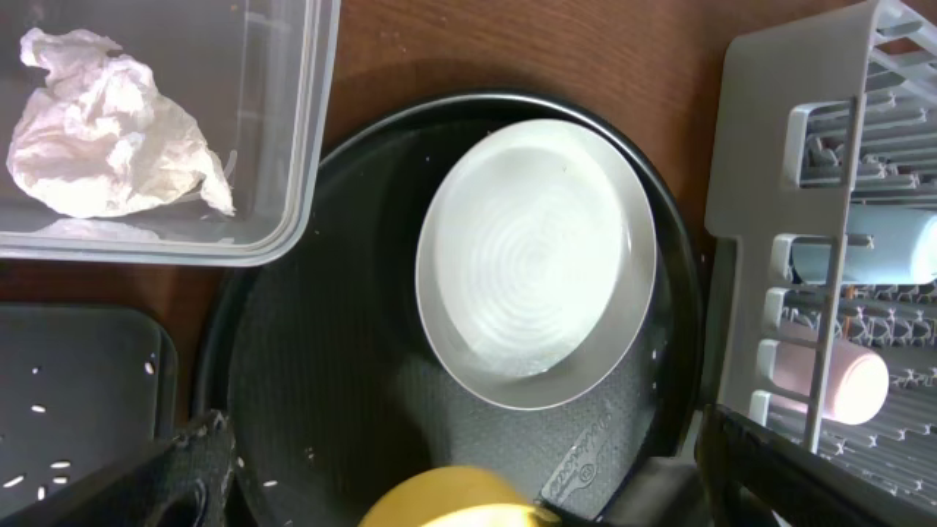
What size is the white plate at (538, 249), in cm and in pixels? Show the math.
True size ~ 19.0 cm
Edges: (535, 120), (535, 407)
Apparent size = 407 - 120 = 287 px
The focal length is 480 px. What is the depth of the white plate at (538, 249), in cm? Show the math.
Distance = focal length * true size / apparent size = 480 * 19.0 / 287 = 31.8 cm
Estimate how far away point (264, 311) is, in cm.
25.6
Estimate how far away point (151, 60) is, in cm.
22.3
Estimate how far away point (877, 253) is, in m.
0.375
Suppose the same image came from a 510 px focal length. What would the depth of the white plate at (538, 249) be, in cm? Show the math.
Distance = focal length * true size / apparent size = 510 * 19.0 / 287 = 33.8 cm
